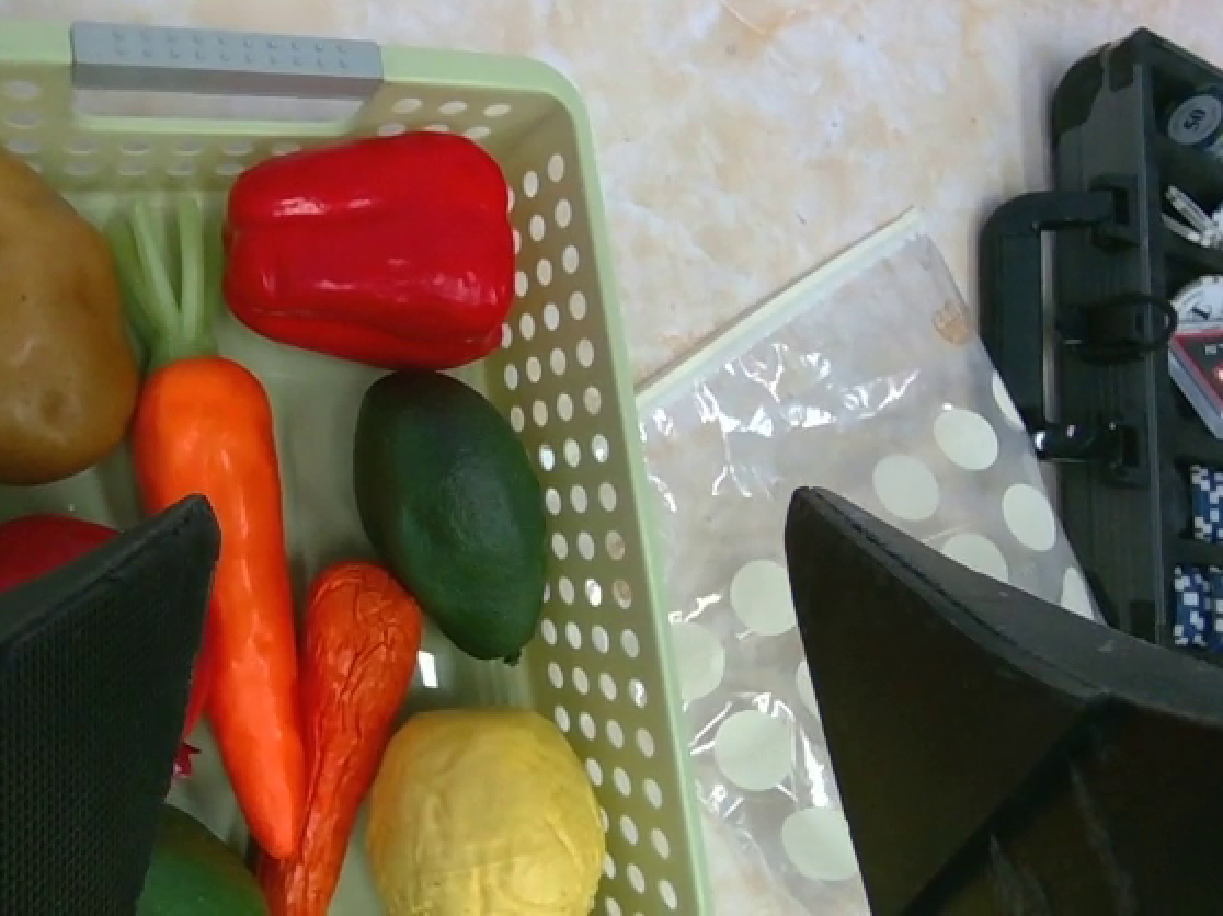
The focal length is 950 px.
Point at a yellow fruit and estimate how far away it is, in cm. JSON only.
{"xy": [481, 840], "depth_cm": 25.5}
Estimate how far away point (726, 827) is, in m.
0.373
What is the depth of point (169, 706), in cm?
12.5
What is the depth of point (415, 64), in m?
0.268
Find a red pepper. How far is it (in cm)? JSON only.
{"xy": [371, 253], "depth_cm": 27.2}
